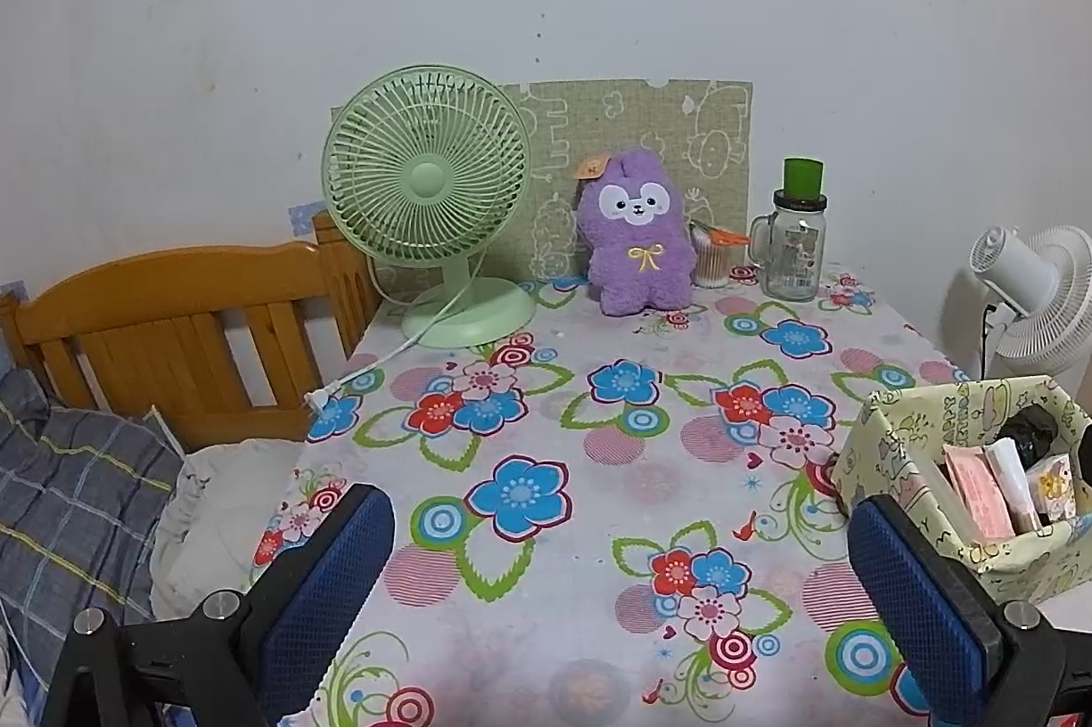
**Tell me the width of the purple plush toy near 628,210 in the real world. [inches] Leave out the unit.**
4.9

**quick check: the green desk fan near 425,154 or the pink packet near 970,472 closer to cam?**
pink packet

